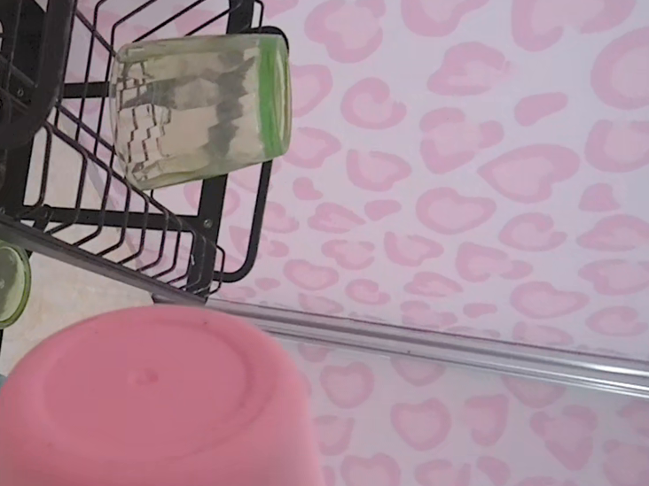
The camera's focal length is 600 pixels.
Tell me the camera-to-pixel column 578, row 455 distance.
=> 84.6 cm
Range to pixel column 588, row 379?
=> 88.0 cm
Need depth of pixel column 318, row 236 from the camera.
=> 79.5 cm
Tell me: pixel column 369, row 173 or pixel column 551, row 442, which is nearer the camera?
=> pixel column 369, row 173
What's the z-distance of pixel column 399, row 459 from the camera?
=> 84.4 cm
